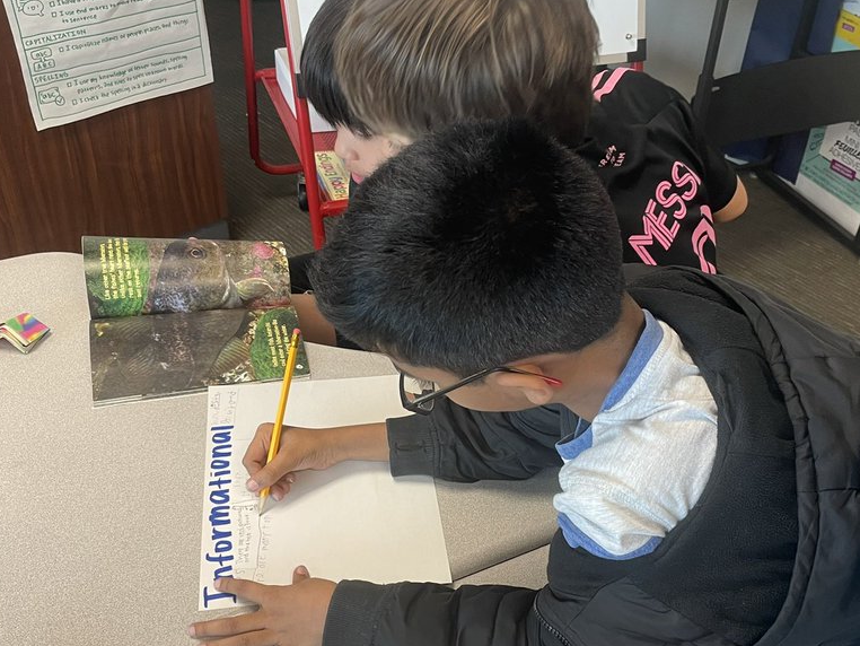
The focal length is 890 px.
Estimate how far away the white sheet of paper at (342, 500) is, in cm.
93.4
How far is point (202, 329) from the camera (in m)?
1.121
